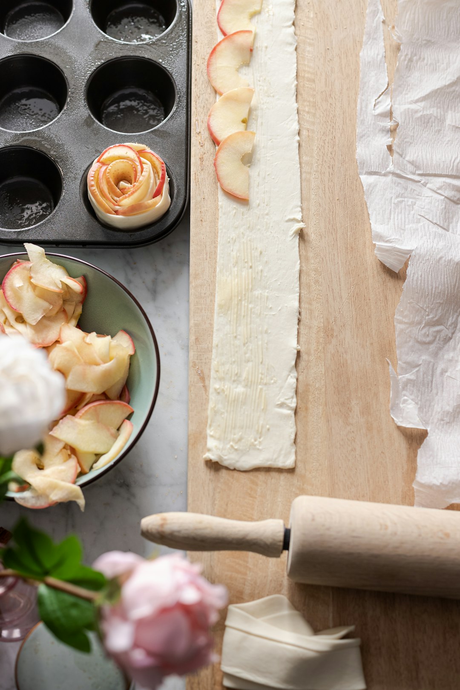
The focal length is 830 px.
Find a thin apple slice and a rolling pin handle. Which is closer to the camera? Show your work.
Thin apple slice: pixel (234, 163), depth ≈ 69.7 cm
Rolling pin handle: pixel (214, 533), depth ≈ 55.4 cm
Depths: 55.4 < 69.7
Answer: rolling pin handle
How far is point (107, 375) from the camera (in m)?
0.606
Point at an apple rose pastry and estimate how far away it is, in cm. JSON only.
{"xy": [128, 186], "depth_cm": 67.8}
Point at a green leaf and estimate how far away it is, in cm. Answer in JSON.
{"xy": [67, 616], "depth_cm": 43.6}
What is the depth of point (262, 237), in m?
0.680
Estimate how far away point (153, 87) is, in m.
0.768
